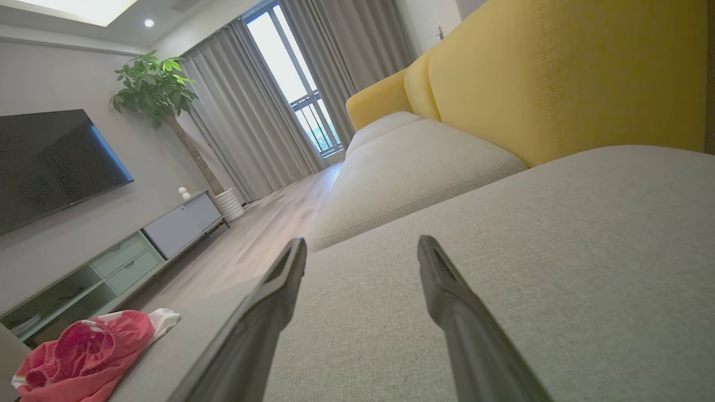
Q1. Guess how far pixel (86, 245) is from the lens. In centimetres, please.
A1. 207.5 centimetres

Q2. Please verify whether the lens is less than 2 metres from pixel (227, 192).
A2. No

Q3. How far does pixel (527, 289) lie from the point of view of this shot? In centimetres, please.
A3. 23.7 centimetres

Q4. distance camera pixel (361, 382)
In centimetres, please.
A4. 22.9 centimetres

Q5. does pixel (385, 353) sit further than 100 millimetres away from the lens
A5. Yes

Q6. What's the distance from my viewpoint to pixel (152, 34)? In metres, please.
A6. 3.131 metres

